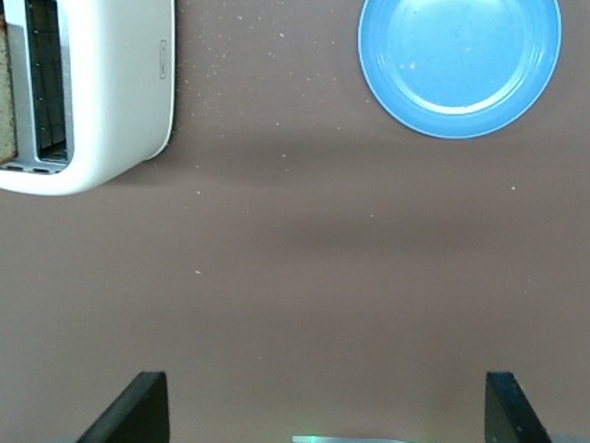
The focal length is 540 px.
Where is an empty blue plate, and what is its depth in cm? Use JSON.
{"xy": [460, 35], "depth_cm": 54.4}
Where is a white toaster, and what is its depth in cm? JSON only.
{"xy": [100, 50], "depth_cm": 41.6}
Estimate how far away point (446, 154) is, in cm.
59.0
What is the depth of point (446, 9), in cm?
53.7
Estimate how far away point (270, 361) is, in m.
0.678
